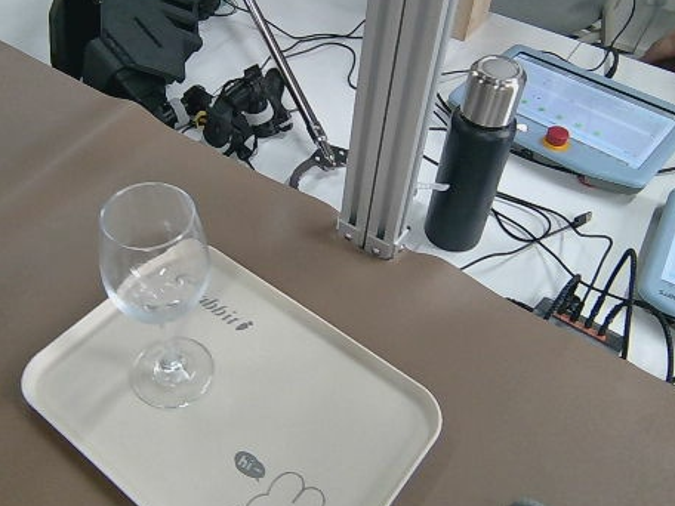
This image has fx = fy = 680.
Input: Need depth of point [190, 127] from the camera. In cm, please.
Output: 96.2
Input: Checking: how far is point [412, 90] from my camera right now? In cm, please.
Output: 54.4
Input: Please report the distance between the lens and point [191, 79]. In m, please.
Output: 1.055
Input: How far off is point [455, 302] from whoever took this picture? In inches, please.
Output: 26.1
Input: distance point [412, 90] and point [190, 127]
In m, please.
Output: 0.500
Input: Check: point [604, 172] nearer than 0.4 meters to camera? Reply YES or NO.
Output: NO.
